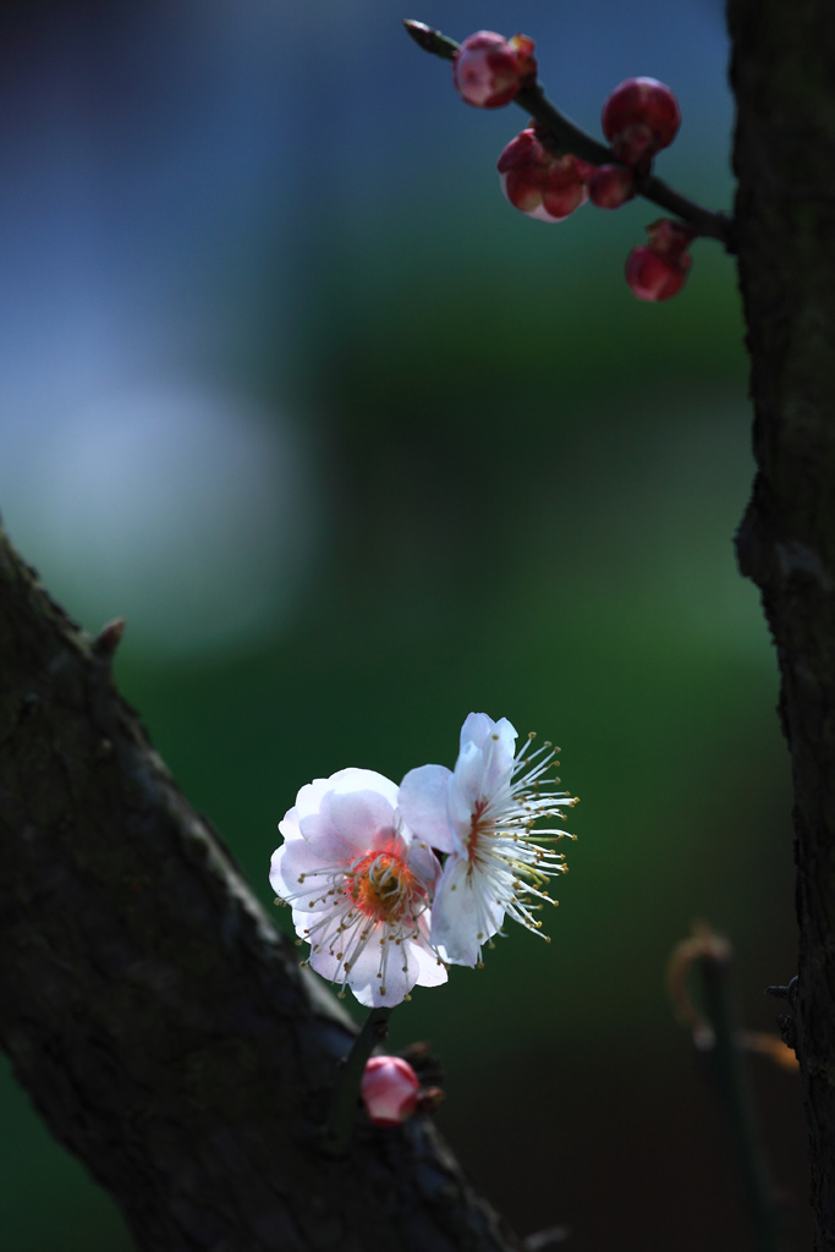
How long is the flower stem located at x=588, y=146 physically (m)?
0.036 meters
what is distance between the pair of blossoms located at x=419, y=863 and the white plum blossom located at x=485, y=835
I need it in m.
0.015 meters
Before I do anything, I need to know how wide the pair of blossoms located at x=419, y=863 is. I need it in m.
0.031 meters
Give the true size of the cluster of red buds along its longest axis. I need it in m.
0.028 meters
At what distance from the camera does the cluster of red buds appear (m)?
0.143 meters
How long would the white plum blossom located at x=485, y=835 be if I held it up to a ruler (m)?
0.025 meters
How much distance separates the camera from the pair of blossoms located at x=419, y=863 (m)?
0.146 meters
